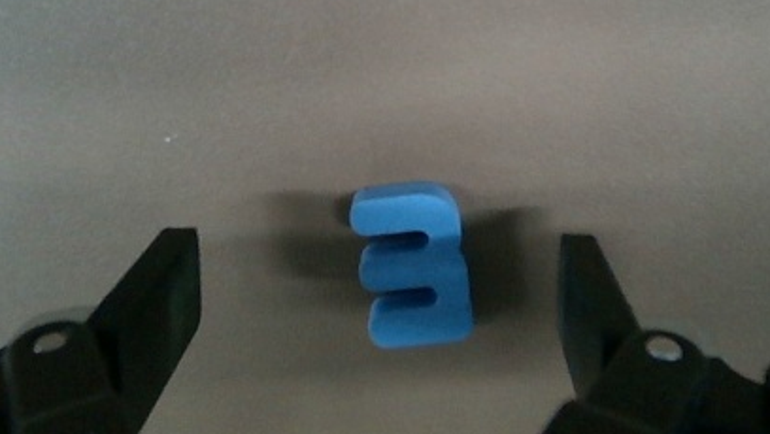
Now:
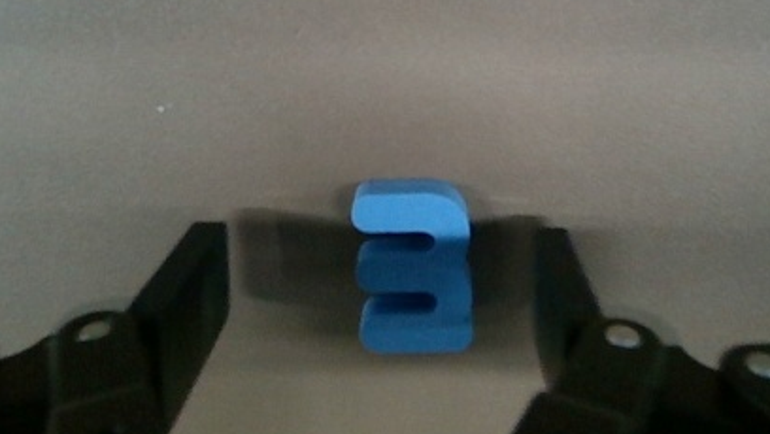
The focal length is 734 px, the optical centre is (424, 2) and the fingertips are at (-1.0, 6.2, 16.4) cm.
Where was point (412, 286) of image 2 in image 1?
[413, 282]
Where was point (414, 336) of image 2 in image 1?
[418, 329]
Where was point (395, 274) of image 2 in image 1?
[396, 273]
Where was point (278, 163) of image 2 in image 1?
[279, 178]
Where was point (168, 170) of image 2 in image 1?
[180, 195]
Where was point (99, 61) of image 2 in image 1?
[108, 101]
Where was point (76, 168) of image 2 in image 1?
[95, 202]
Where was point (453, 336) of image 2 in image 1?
[455, 326]
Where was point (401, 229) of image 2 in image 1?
[397, 230]
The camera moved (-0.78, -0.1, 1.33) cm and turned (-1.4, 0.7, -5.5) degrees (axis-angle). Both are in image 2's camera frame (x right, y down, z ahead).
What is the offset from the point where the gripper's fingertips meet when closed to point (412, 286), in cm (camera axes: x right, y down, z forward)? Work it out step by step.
In image 1: (413, 282)
Lens distortion: small
With the camera's turn undone = (413, 282) rotated by (1.4, -0.7, 5.5) degrees = (378, 259)
Shift in x = 378 - 412 = -34 px
Pixels from centre = 378 - 424 = -46 px
Depth = (focal length × move right - pixels from centre × move ahead) / shift = (734 × (-0.78) - (-46) × 1.33) / (-34) = (-572.52 - (-61.18)) / (-34) = -511.34 / (-34) = 15.0 cm
Right of the camera = (x - centre x) × depth / focal length = (412 - 424) × 15.0 / 734 = -0.2 cm
Down from the camera = (y - centre y) × depth / focal length = (286 - 2) × 15.0 / 734 = 5.8 cm
From the fingertips = (right, down, depth) - fingertips = (-0.2, 5.8, 15.0) - (-1.0, 6.2, 16.4) = (0.8, -0.4, -1.4) cm
Between the fingers? yes
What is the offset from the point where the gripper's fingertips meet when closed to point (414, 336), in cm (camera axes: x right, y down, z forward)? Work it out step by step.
In image 1: (418, 329)
Lens distortion: small
With the camera's turn undone = (418, 329) rotated by (1.4, -0.7, 5.5) degrees = (379, 305)
Shift in x = 379 - 414 = -35 px
Pixels from centre = 379 - 424 = -45 px
Depth = (focal length × move right - pixels from centre × move ahead) / shift = (734 × (-0.78) - (-45) × 1.33) / (-35) = (-572.52 - (-59.85)) / (-35) = -512.67 / (-35) = 14.6 cm
Right of the camera = (x - centre x) × depth / focal length = (414 - 424) × 14.6 / 734 = -0.2 cm
Down from the camera = (y - centre y) × depth / focal length = (336 - 2) × 14.6 / 734 = 6.6 cm
From the fingertips = (right, down, depth) - fingertips = (-0.2, 6.6, 14.6) - (-1.0, 6.2, 16.4) = (0.8, 0.4, -1.8) cm
Between the fingers? yes
